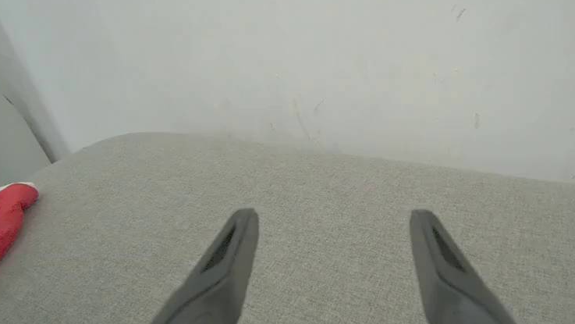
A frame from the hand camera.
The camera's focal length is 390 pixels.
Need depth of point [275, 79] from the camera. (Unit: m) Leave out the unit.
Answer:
0.592
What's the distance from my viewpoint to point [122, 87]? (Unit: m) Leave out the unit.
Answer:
0.805
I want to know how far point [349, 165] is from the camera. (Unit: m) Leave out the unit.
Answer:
0.399
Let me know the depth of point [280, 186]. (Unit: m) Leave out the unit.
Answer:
0.370
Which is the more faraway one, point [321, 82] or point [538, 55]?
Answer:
point [321, 82]
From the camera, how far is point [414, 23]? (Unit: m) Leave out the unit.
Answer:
0.441
